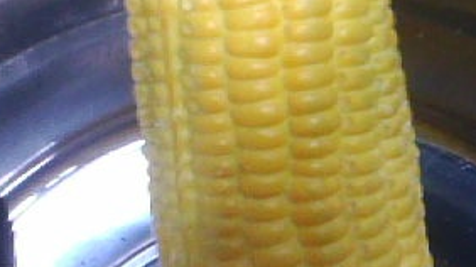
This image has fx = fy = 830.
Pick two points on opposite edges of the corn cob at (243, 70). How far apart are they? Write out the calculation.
True span ≈ 4.0 cm
Edge pixels: (136, 85), (396, 49)
Span in the image = sqrt((396 - 136)^2 + (85 - 49)^2) = 262 px
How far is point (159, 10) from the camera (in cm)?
12.2
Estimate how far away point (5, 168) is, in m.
0.184
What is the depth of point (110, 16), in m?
0.177
